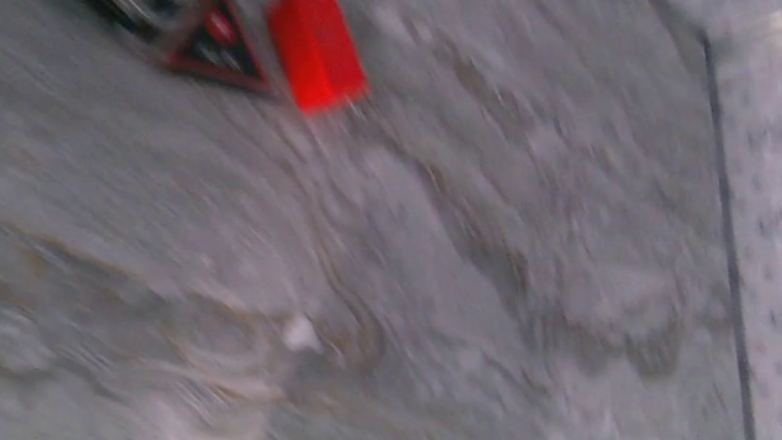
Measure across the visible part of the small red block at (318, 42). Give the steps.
Actual size ≈ 3.9 cm
Opposite edges: (281, 56), (348, 31)
Size in pixels = √((348 − 281)² + (56 − 31)²) = 72 px
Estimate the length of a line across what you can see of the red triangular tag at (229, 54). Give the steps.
Actual size ≈ 4.5 cm
Opposite edges: (194, 29), (268, 82)
Size in pixels = √((268 − 194)² + (82 − 29)²) = 91 px
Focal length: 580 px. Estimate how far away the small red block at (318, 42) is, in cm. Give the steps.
Depth = focal length × actual size / size in pixels = 580 × 3.9 / 72 = 31.4 cm
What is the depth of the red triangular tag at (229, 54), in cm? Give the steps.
Depth = focal length × actual size / size in pixels = 580 × 4.5 / 91 = 28.7 cm
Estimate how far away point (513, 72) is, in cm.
45.5
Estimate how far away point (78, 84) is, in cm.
25.4
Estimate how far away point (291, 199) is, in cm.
31.3
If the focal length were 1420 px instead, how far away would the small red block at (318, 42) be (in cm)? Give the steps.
Depth = focal length × actual size / size in pixels = 1420 × 3.9 / 72 = 76.9 cm
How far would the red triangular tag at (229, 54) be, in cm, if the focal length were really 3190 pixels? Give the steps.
Depth = focal length × actual size / size in pixels = 3190 × 4.5 / 91 = 157.7 cm
